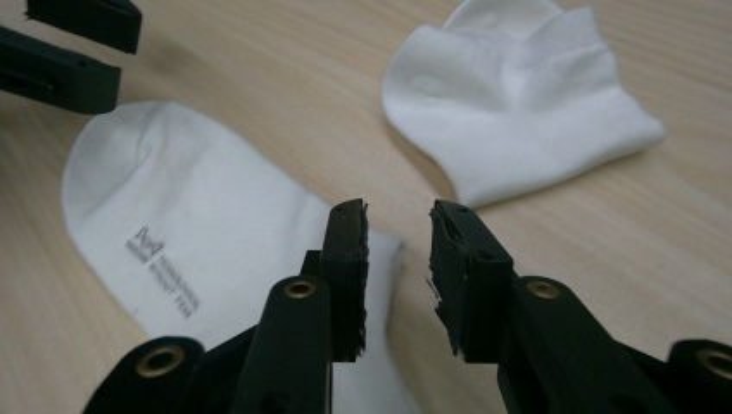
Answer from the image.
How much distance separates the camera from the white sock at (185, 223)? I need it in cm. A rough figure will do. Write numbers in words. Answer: sixteen centimetres
